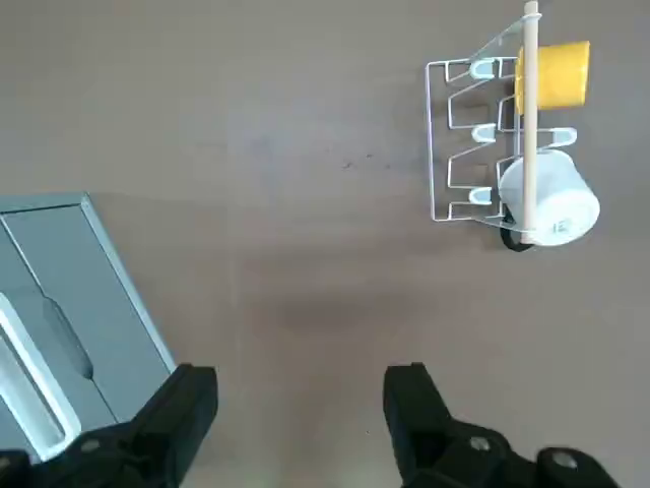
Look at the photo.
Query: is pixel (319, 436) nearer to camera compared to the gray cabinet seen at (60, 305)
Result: no
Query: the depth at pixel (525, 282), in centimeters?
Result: 62.1 centimeters
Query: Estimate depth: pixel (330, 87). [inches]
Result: 22.3 inches
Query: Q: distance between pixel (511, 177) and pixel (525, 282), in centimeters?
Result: 20.1 centimeters
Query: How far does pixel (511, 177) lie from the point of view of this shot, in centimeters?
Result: 50.5 centimeters
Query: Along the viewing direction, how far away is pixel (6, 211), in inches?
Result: 17.2 inches
